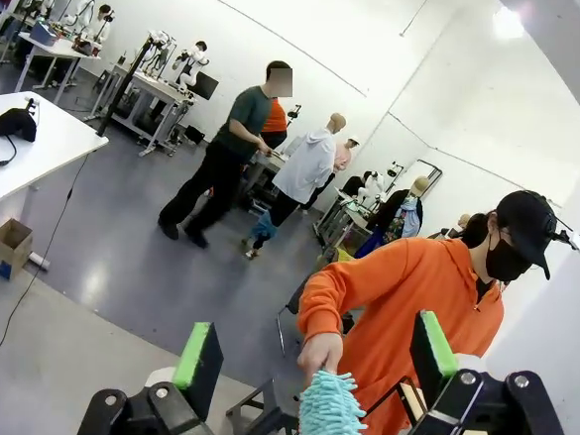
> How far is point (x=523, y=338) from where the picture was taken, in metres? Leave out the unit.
1.868
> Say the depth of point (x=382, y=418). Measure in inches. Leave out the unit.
31.7
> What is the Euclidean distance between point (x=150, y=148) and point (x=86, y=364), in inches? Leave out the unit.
143.2
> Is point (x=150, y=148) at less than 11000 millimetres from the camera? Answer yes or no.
Yes
